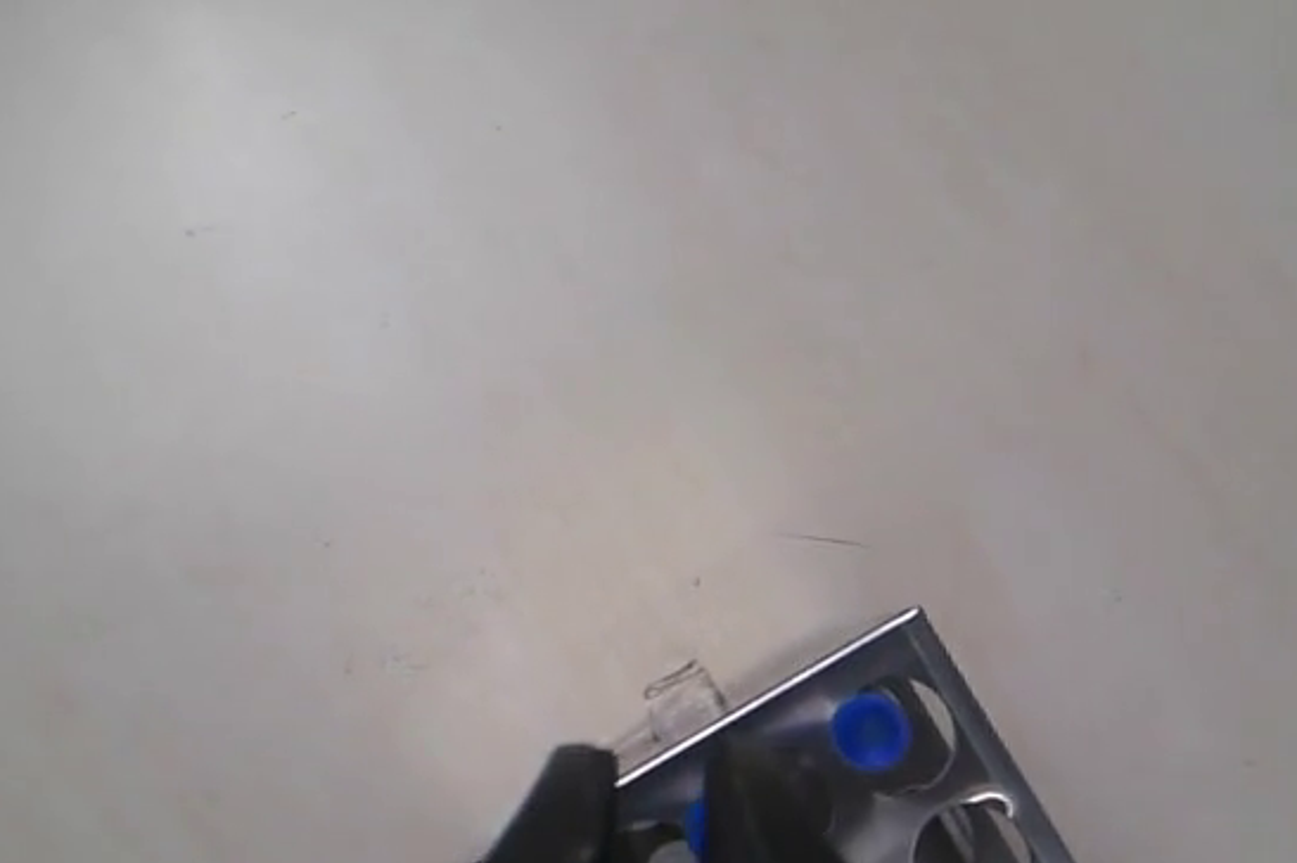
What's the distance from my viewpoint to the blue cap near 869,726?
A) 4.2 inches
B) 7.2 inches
B)
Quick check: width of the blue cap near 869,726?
0.5 inches
